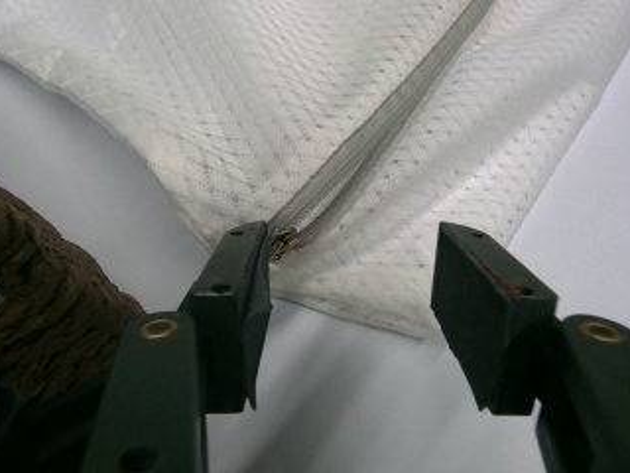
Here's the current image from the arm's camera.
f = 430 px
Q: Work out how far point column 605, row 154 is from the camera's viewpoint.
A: 16.9 cm
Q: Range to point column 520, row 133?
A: 16.9 cm
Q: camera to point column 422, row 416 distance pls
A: 12.9 cm
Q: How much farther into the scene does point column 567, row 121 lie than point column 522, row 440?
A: 4.5 cm
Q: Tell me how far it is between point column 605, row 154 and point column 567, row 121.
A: 1.9 cm
